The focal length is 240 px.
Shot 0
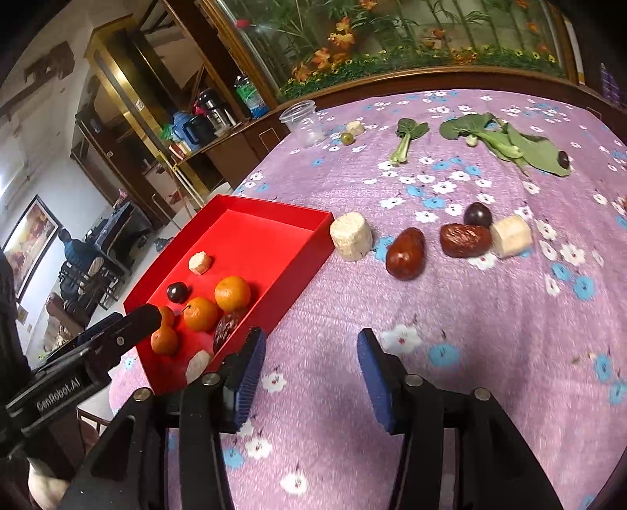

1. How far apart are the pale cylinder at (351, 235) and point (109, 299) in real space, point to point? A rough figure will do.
4.0 m
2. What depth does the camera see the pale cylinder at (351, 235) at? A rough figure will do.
0.2 m
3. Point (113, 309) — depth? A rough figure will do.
2.5 m
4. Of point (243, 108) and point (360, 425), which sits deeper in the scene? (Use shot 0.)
Point (243, 108)
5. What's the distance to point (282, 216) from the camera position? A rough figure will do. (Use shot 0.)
0.3 m
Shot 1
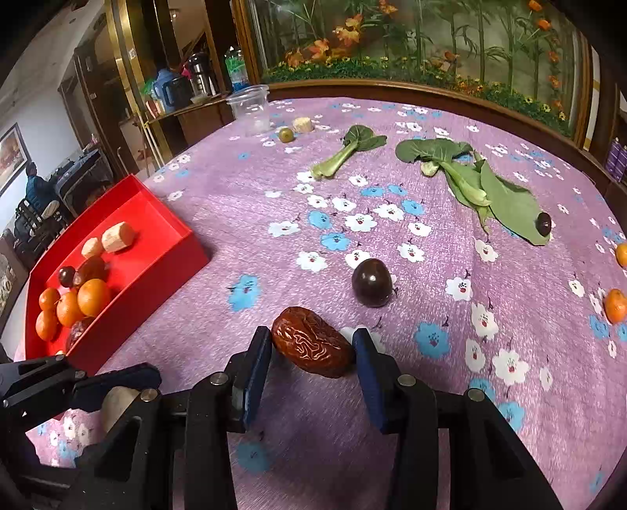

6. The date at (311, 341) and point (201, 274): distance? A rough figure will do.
0.1 m
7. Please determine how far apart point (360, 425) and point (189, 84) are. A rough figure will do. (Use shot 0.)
2.4 m
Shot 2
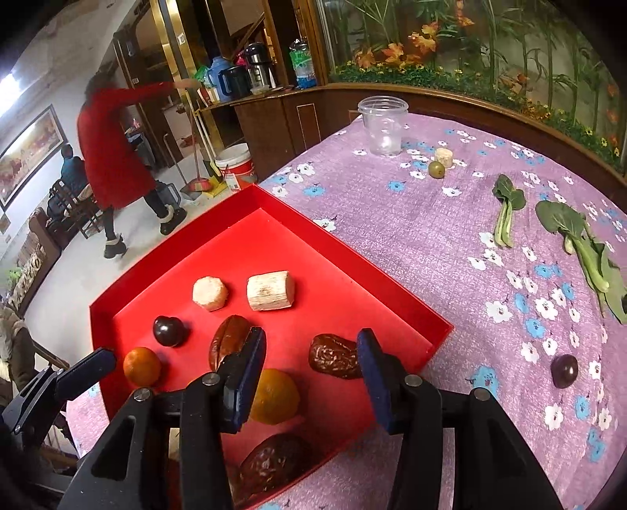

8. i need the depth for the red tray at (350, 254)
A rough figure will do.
0.2 m
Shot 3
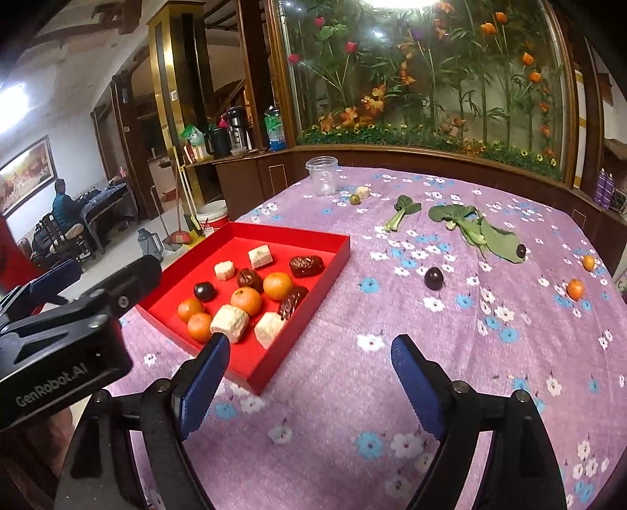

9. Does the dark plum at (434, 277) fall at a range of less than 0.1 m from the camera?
No
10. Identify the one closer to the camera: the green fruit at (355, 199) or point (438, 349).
Point (438, 349)
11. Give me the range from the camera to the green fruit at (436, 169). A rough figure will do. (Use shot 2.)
0.3 m
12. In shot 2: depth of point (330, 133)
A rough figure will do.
1.3 m
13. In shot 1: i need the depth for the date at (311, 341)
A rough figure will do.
0.1 m
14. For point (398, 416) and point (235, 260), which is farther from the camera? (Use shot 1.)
Point (235, 260)
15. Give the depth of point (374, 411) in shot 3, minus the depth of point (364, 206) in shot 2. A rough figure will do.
-0.1 m
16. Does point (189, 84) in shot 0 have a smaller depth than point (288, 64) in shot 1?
No
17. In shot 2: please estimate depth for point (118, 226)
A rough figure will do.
2.2 m
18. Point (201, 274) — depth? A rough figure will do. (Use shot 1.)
0.2 m
